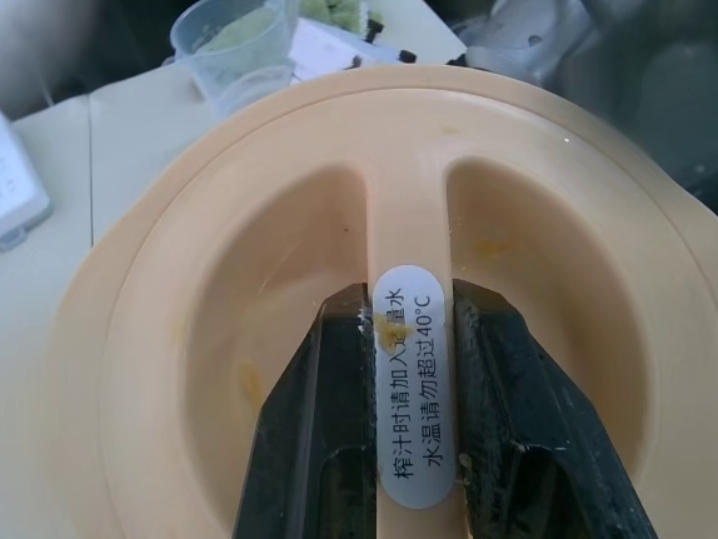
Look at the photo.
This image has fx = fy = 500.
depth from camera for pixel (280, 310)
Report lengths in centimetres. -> Looks like 11.4 centimetres.
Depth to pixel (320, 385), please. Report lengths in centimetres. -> Around 6.7 centimetres.
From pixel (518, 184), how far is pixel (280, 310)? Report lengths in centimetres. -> The distance is about 6.0 centimetres.
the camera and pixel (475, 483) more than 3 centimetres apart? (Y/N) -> Y.
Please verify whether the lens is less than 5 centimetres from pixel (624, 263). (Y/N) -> N.
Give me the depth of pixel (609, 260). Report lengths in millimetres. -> It's about 98 millimetres away.
